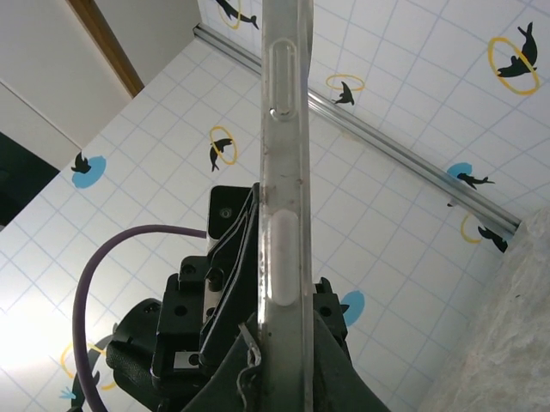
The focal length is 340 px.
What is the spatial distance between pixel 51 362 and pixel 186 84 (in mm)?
717

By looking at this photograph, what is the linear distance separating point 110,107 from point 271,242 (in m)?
2.44

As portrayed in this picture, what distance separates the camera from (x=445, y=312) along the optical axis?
0.73 meters

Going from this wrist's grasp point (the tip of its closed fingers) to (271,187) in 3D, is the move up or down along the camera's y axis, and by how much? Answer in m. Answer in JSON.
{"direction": "up", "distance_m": 0.039}

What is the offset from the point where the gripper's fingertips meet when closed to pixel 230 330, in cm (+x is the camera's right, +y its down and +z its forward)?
(-2.3, 1.9, 5.0)

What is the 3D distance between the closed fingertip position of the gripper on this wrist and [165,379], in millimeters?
100

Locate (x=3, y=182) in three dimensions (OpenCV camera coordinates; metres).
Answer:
(-2.030, -0.179, 2.459)

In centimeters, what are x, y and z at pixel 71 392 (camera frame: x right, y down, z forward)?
(-42.1, 38.0, 67.8)

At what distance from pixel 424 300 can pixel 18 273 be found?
0.91 metres

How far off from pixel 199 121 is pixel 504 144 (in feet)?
2.21

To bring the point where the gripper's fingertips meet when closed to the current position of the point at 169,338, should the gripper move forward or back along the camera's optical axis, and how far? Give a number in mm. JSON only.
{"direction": "forward", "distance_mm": 75}

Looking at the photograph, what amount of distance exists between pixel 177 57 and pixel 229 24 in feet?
0.57

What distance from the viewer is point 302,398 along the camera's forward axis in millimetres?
69

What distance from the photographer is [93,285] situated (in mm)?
742

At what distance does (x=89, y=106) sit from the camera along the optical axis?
6.690ft

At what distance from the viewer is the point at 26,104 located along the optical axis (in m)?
1.73

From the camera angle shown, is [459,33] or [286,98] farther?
[459,33]

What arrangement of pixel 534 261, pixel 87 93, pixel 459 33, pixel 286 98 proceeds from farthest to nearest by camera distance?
pixel 87 93
pixel 534 261
pixel 459 33
pixel 286 98

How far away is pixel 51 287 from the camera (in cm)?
73.8

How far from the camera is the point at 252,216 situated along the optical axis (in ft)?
0.44

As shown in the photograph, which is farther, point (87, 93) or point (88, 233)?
point (87, 93)

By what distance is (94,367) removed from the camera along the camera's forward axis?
694mm

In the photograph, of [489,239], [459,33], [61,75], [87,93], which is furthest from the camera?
[87,93]

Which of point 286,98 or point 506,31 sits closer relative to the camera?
point 286,98

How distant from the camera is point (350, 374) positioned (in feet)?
0.20

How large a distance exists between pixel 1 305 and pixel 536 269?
3.472 feet

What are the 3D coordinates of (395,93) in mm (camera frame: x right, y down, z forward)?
(244, -234, 695)
